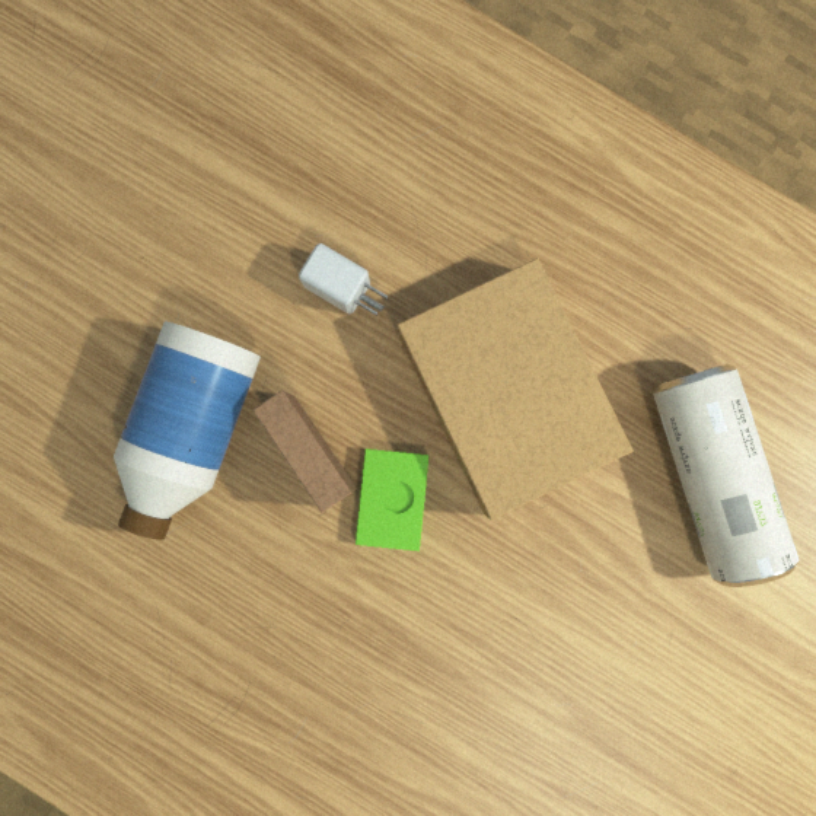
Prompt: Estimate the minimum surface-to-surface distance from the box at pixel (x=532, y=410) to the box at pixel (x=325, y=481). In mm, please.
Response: 69

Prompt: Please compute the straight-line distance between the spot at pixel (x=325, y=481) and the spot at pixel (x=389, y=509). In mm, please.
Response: 64

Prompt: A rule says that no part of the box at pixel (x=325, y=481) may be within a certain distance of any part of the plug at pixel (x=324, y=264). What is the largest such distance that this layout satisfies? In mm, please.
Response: 66

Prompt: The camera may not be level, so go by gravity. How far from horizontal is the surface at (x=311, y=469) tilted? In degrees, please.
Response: 0

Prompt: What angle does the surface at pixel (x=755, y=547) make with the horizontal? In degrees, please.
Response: 11

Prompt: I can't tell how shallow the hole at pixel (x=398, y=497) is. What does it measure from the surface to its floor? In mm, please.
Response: 4

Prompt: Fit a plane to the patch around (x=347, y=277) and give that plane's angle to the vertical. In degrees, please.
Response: 90

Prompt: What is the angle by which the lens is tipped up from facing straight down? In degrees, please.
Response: 3

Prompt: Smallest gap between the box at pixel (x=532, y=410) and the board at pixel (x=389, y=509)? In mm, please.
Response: 16

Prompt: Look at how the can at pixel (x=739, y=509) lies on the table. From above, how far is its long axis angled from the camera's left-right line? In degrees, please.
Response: 73

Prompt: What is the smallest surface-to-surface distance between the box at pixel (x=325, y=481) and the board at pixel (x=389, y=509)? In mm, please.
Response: 3

